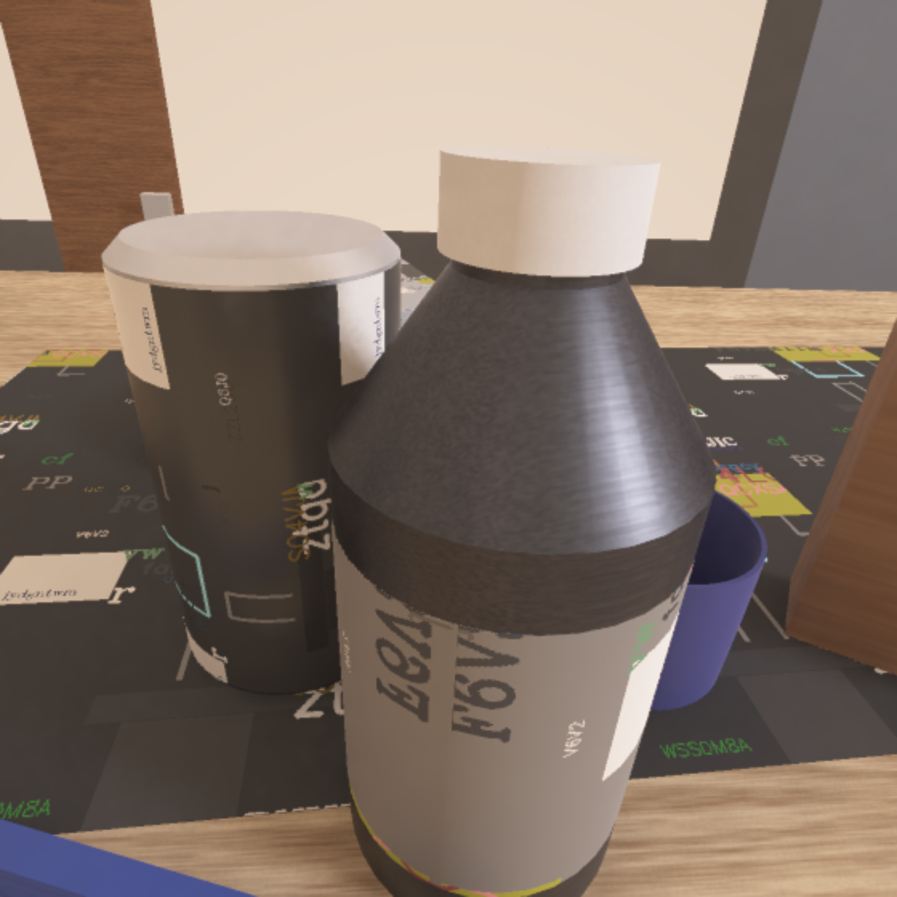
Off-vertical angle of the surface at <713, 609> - 1°
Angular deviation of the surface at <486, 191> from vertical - 0°
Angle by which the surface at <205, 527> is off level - 90°
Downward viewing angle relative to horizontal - 29°
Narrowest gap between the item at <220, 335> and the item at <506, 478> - 1.4 centimetres
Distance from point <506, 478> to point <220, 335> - 7.1 centimetres
